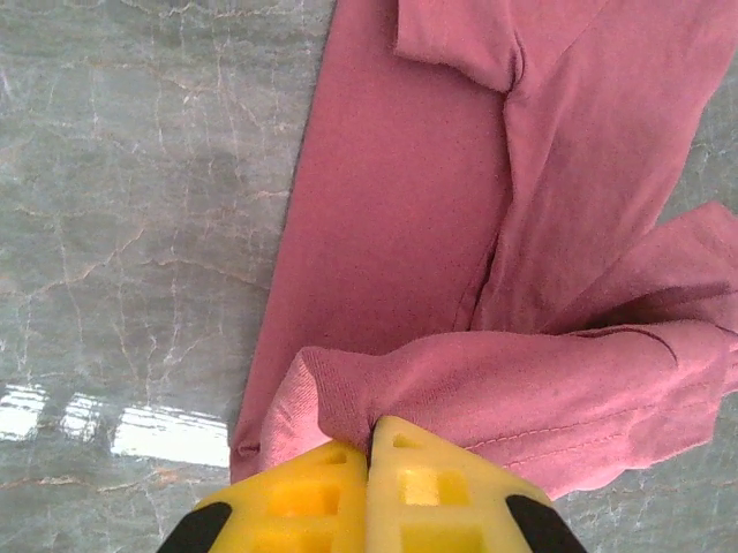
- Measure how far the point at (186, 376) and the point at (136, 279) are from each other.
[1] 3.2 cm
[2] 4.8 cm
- 2
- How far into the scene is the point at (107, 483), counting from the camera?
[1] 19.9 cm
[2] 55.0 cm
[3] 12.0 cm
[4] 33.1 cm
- 1
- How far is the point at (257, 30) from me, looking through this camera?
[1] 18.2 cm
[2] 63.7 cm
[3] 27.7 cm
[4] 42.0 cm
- 1
